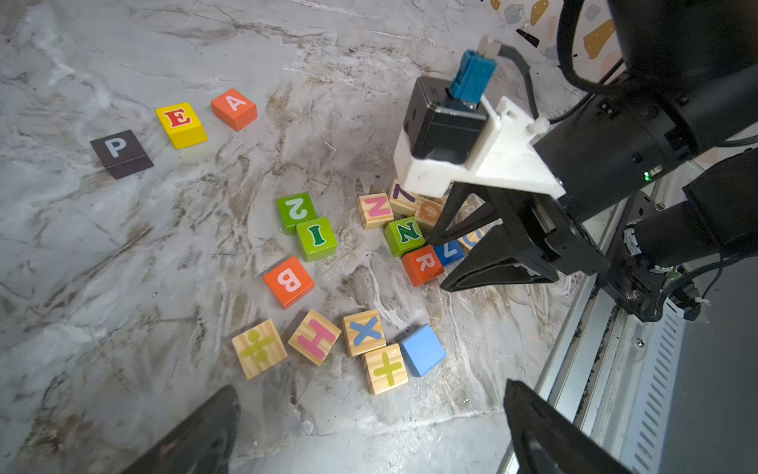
The TCP must translate sideways to align with the blue block at 422,349, by 4.0 cm right.
In the gripper's forward direction, the gap from the tips to the blue block at 422,349 measures 10.0 cm.
